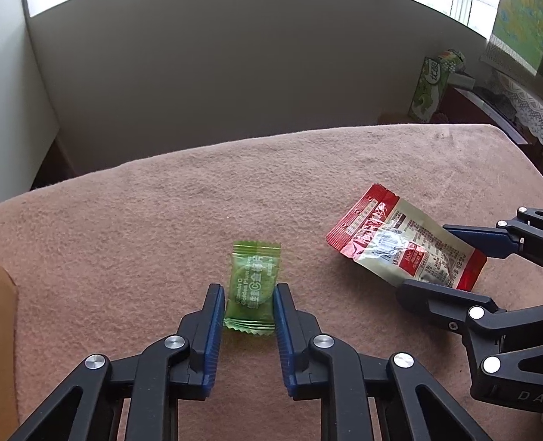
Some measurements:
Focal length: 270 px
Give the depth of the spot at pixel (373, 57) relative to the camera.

63.6 cm

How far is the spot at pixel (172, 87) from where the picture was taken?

54.4 cm

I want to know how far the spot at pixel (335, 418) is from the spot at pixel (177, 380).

4.5 cm

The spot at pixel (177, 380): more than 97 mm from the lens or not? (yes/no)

no

